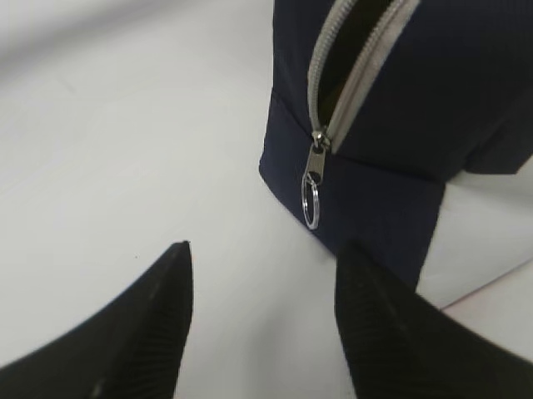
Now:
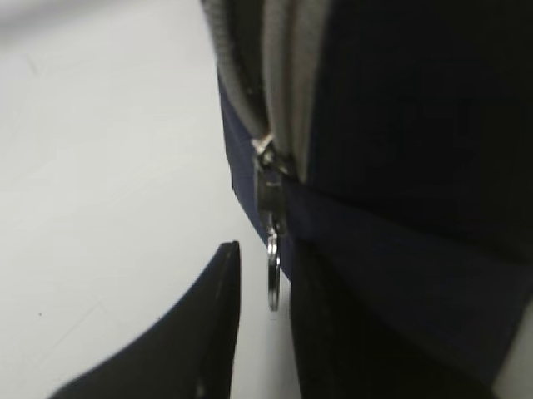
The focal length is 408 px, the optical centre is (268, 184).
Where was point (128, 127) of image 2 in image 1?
[161, 132]
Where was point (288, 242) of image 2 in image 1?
[319, 190]
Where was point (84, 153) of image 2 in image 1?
[130, 152]
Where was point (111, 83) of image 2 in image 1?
[137, 97]
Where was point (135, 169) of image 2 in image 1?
[174, 162]
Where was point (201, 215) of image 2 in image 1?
[232, 192]
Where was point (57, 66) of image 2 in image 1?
[85, 84]
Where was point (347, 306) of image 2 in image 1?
on the gripper
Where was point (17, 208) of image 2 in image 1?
[88, 193]
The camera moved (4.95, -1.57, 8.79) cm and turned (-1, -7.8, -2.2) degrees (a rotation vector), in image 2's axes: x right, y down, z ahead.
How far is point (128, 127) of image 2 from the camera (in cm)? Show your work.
Match in image 1: (161, 132)
Lens distortion: small
Corrected for the turn = (161, 132) rotated by (1, 7.8, 2.2) degrees = (221, 123)
Shift in x = 221 - 128 = 93 px
Pixels from centre = 221 - 268 = -47 px
Depth = (focal length * move right - pixels from centre * move ahead) / shift = (408 * 4.95 - (-47) * 8.79) / 93 = (2019.6 - (-413.13)) / 93 = 2432.73 / 93 = 26.2 cm
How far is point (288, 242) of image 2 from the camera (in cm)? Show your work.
Match in image 1: (319, 190)
Lens distortion: small
Corrected for the turn = (319, 190) rotated by (1, 7.8, 2.2) degrees = (377, 186)
Shift in x = 377 - 288 = 89 px
Pixels from centre = 377 - 268 = 109 px
Depth = (focal length * move right - pixels from centre * move ahead) / shift = (408 * 4.95 - 109 * 8.79) / 89 = (2019.6 - 958.11) / 89 = 1061.49 / 89 = 11.9 cm
